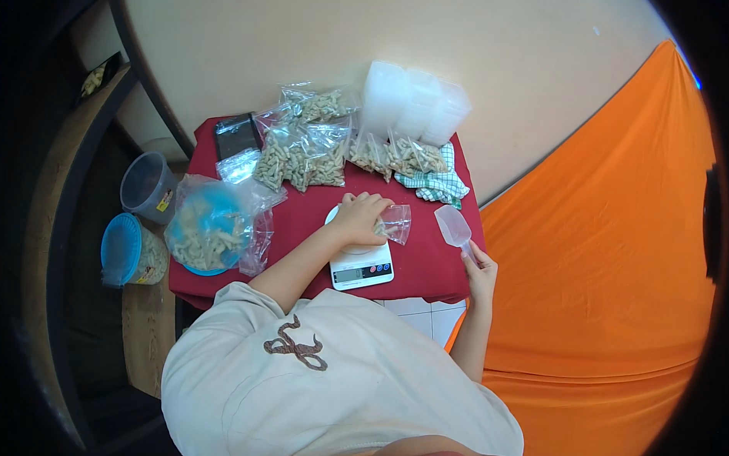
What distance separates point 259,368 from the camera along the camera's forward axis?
0.154 m

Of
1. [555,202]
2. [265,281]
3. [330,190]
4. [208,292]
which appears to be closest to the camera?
[265,281]

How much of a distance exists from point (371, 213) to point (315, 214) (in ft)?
0.528

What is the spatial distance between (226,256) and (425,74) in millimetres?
609

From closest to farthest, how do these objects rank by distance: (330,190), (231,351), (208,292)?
(231,351)
(208,292)
(330,190)

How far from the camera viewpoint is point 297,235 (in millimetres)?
516

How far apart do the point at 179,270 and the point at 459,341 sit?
0.632 meters

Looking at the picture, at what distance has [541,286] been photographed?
81.7 centimetres

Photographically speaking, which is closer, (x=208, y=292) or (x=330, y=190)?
(x=208, y=292)

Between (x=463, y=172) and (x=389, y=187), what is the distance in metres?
0.262

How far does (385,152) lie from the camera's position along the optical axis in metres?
0.552

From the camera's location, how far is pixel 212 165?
0.511m

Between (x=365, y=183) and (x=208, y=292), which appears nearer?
(x=208, y=292)

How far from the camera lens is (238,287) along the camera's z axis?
1.074 ft

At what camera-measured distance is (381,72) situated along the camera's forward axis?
1.450 ft

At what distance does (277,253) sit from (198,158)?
36.5 cm

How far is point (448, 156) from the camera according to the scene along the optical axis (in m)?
0.606

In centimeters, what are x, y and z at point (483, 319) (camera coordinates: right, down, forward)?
(22.6, 17.4, 38.4)

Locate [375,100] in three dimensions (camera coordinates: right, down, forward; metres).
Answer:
(0.026, -0.286, 0.474)

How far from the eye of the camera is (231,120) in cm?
55.1

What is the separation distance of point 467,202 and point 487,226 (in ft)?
2.274

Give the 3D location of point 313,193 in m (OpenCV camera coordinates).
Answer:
(-0.118, -0.080, 0.538)
